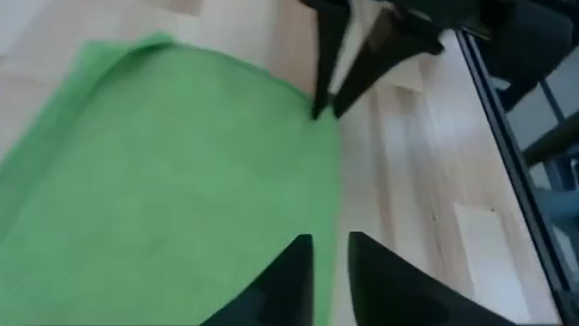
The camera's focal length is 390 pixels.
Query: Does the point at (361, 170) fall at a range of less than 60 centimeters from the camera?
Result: Yes.
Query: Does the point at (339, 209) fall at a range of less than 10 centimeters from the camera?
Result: No.
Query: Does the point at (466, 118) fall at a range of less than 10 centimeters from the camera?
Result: No.
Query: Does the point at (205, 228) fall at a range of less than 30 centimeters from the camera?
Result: Yes.
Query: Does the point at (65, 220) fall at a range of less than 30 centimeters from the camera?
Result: Yes.
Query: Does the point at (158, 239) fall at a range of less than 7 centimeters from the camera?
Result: No.
